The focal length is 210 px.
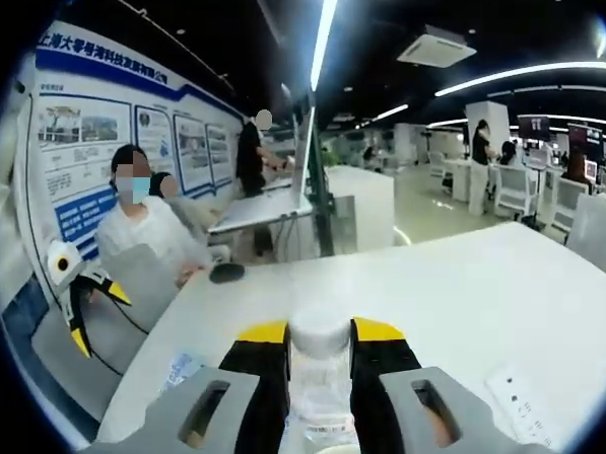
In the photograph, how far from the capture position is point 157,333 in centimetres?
33.2

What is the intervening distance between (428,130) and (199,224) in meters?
5.231

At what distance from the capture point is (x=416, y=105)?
159.75 inches

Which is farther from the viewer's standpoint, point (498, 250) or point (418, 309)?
point (498, 250)

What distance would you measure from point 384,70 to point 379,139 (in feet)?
5.750

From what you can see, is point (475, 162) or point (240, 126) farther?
point (240, 126)

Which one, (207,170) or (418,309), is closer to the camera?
(418,309)

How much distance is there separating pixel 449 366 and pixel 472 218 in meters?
3.362

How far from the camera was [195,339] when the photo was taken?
0.326m

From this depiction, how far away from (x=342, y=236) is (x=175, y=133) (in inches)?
99.35

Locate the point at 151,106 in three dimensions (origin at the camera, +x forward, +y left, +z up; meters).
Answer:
(1.738, 1.789, 1.370)

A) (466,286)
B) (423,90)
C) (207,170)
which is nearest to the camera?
(466,286)

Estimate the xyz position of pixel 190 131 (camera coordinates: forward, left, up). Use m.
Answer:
(2.722, 1.742, 1.443)

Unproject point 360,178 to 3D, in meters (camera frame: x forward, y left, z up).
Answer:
(2.060, -0.576, 0.483)

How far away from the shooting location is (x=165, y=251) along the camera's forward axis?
725 millimetres

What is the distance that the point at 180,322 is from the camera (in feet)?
1.219

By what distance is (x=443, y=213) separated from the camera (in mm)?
2927

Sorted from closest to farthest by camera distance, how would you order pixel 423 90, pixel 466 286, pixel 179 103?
pixel 466 286 < pixel 179 103 < pixel 423 90

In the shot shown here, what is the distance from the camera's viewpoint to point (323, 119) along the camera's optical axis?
4544 millimetres

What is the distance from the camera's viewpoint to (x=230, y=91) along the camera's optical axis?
3952 mm

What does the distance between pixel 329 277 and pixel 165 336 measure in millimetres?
394

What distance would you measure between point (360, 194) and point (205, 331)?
70.13 inches

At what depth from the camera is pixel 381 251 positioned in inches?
22.51
